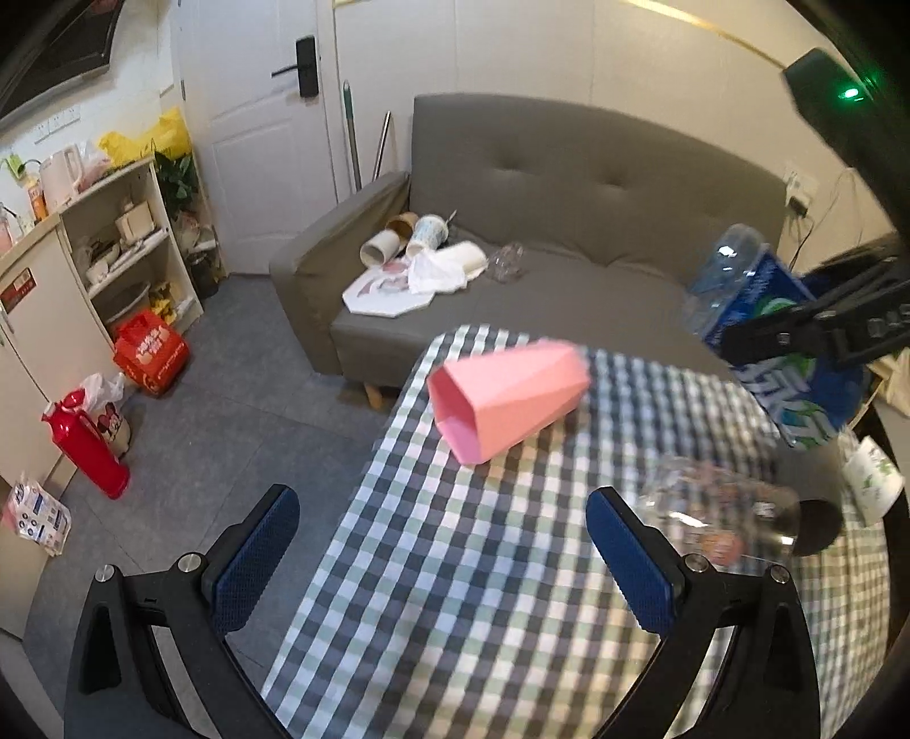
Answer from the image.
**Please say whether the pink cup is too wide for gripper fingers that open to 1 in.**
Yep

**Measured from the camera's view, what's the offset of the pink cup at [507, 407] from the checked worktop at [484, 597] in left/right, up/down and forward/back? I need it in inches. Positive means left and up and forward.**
[-0.5, 4.1, 1.0]

